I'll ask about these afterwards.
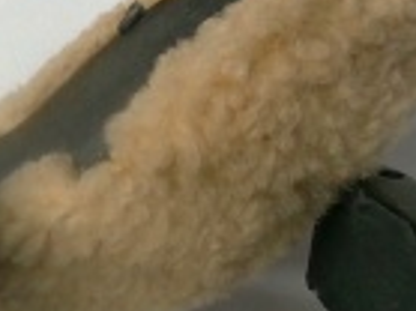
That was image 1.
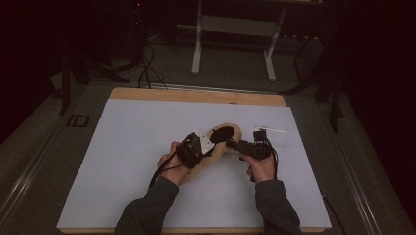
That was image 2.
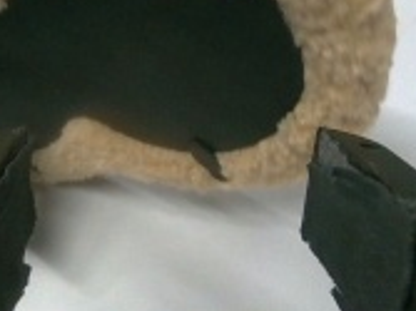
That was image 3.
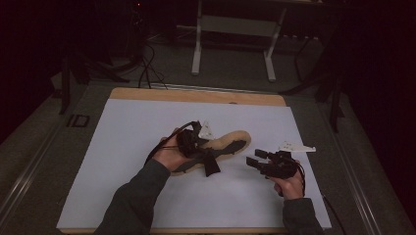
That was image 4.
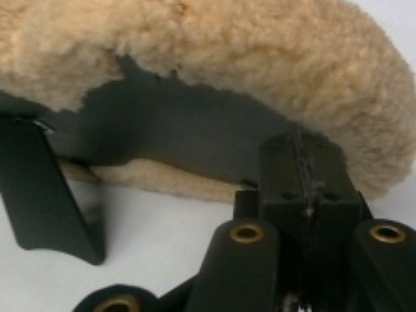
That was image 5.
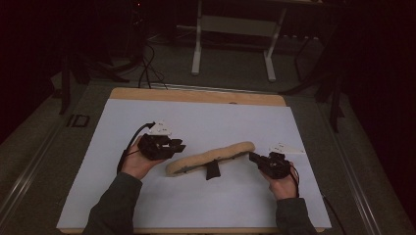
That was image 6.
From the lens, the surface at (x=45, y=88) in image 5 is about 116 mm away.
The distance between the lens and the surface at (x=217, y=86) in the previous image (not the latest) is 99 mm.
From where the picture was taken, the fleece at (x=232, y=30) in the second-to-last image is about 86 mm away.
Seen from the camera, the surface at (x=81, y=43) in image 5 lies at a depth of 97 mm.
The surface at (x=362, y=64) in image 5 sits 90 mm from the camera.
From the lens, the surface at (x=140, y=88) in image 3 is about 188 mm away.
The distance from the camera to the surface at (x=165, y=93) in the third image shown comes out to 187 mm.
